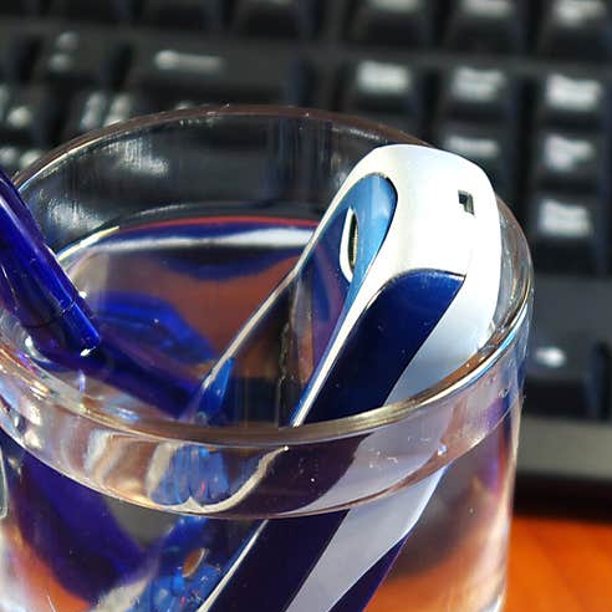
- the depth at the keyboard key located at column 215, row 75? A rough figure will do.
- 53 centimetres
- how long is the keyboard key located at column 215, row 75
A rough figure will do.
- 3 centimetres
